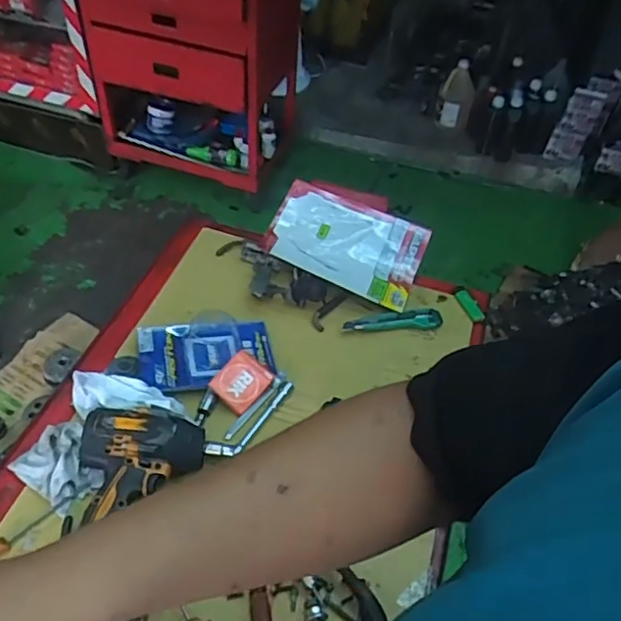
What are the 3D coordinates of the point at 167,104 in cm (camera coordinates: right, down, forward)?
(-51.1, -73.9, 221.6)

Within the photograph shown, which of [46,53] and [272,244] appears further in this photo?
[46,53]

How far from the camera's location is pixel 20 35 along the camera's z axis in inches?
86.66

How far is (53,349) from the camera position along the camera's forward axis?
180.2 cm

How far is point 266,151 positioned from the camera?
7.419 feet

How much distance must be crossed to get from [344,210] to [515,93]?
5.918ft

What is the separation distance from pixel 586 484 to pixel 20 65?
2517mm

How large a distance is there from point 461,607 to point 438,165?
8.128 feet

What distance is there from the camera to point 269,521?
1.114 ft

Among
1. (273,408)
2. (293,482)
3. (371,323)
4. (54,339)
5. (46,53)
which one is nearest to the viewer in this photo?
(293,482)

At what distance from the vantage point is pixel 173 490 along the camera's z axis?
1.146 ft

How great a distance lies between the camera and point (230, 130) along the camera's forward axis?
2236 millimetres

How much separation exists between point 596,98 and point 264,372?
2.247 meters

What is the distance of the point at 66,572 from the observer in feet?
0.981

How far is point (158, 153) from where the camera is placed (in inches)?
90.67

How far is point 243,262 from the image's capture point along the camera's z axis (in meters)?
1.115

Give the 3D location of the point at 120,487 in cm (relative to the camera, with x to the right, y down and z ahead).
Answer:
(-23.2, 21.6, 75.5)

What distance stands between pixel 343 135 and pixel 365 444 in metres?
2.452

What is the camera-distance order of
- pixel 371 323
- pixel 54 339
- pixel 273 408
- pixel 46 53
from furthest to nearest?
pixel 46 53
pixel 54 339
pixel 371 323
pixel 273 408

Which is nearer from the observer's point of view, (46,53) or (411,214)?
(46,53)

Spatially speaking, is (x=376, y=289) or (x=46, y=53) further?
(x=46, y=53)

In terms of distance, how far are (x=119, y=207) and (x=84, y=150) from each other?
0.966ft

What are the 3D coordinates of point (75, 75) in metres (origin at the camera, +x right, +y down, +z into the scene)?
(-0.818, -0.818, 2.154)
